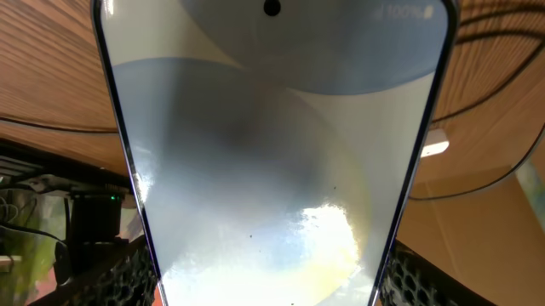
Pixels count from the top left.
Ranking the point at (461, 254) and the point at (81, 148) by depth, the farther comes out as the point at (461, 254).
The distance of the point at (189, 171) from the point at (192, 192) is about 0.7 cm.
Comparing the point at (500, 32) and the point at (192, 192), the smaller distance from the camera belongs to the point at (192, 192).
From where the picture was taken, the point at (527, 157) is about 66.4 cm away.
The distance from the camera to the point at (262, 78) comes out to 6.3 cm.
